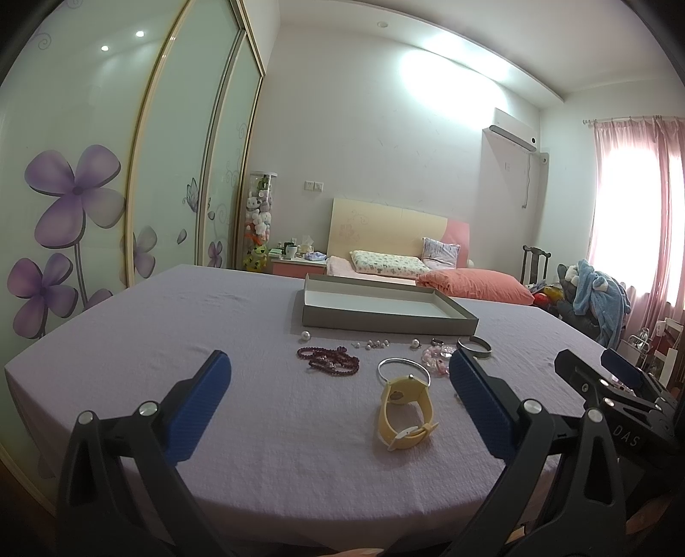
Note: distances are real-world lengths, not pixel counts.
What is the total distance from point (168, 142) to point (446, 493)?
4.747ft

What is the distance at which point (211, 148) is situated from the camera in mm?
1382

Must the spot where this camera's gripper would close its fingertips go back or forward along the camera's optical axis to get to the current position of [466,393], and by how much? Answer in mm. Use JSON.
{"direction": "back", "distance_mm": 41}

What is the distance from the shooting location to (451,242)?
2.56 m

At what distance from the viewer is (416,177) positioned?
243.8cm

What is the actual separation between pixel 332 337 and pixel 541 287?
8.860ft

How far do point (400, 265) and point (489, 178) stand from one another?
5.272 ft

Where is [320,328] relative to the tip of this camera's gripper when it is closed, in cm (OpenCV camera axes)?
(-3.4, 4.3, 28.4)

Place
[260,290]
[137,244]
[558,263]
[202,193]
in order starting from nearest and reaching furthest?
[260,290]
[137,244]
[202,193]
[558,263]

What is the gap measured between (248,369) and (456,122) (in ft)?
10.02

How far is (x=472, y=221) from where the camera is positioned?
8.556 ft

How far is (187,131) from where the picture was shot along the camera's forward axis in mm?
1070

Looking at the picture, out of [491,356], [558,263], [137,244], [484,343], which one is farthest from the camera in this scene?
[558,263]

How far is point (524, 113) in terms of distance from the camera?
7.584ft

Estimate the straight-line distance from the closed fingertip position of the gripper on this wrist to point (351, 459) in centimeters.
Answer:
12.2

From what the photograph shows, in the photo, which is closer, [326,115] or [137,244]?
[137,244]

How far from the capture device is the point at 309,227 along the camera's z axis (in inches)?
96.87

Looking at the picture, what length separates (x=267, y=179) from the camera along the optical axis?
214.3cm

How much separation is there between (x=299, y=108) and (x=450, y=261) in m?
2.14

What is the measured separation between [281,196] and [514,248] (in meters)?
2.77

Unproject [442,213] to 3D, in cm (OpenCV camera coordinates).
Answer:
(104.9, -69.3, 255.5)

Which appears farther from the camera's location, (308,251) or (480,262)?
(480,262)

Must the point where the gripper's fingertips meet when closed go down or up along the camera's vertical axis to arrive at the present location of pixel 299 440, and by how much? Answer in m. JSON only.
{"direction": "down", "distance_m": 0.102}

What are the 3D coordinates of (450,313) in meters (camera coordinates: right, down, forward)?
(0.239, 0.074, 0.542)

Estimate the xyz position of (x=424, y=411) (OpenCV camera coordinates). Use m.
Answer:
(0.082, 0.132, 0.230)

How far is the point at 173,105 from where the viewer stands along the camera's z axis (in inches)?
33.12

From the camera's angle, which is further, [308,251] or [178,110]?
[308,251]
